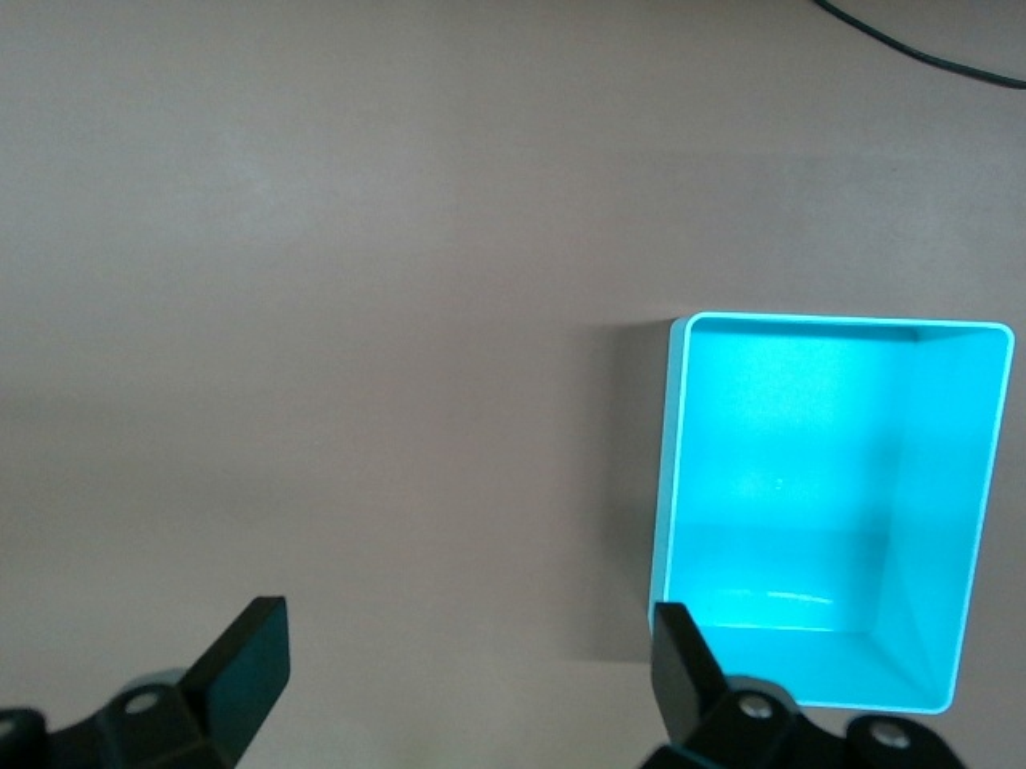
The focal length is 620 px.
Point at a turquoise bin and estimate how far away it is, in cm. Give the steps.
Position in the image: (831, 441)
Opposite edges: (813, 705), (843, 317)
Apparent size = sqrt((843 - 813)^2 + (705 - 317)^2) = 389 px
Actual size ≈ 32.2 cm
Distance = focal length * actual size / apparent size = 620 * 32.2 / 389 = 51.3 cm
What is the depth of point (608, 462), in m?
0.576
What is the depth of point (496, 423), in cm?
57.4
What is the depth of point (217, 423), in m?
0.585
